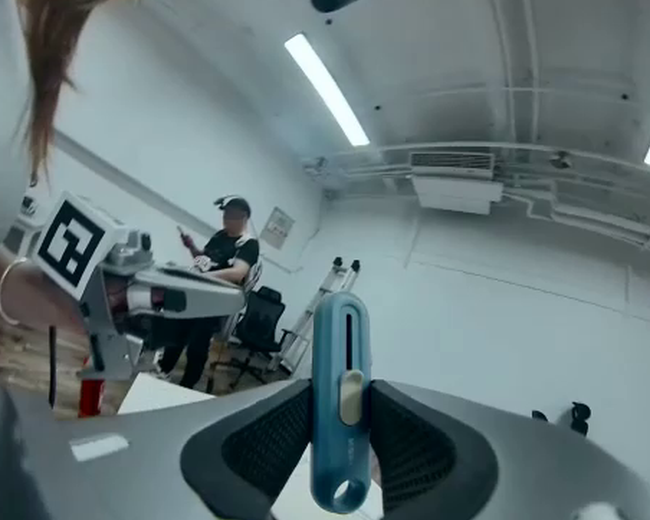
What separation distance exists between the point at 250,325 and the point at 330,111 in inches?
101.61

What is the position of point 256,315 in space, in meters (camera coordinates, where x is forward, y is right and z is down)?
(2.428, -0.798, 0.632)

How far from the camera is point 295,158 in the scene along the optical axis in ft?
9.909

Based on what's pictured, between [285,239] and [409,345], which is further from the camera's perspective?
[285,239]

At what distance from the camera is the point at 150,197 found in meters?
1.859

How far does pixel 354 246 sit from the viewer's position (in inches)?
116.09

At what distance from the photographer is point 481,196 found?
177.7 centimetres

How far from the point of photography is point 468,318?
70.54 inches

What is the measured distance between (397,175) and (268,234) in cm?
184.7

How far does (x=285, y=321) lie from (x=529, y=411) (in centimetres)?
298.1

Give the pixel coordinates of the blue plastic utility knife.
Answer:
[337,361]

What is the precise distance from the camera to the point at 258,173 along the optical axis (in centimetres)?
266.0

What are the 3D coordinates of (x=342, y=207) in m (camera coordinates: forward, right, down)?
(3.398, 0.278, -0.835)

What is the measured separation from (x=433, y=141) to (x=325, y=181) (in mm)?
1713

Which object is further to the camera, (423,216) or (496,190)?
(423,216)

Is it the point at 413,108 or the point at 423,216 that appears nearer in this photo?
the point at 413,108

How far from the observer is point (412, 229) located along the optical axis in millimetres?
2578

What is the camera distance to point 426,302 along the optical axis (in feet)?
6.875
